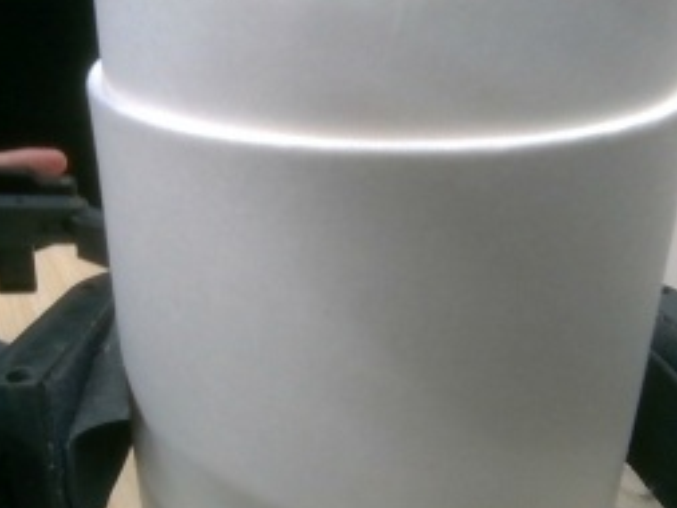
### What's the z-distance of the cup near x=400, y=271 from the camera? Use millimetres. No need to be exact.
47mm.

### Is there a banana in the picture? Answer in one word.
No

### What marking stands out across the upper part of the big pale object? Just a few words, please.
A bright, curved white line

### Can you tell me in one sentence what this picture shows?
A large, smooth white cylindrical object with a raised ledge around it fills most of the view, with dark gripper parts on either side and a fingertip at the left edge.

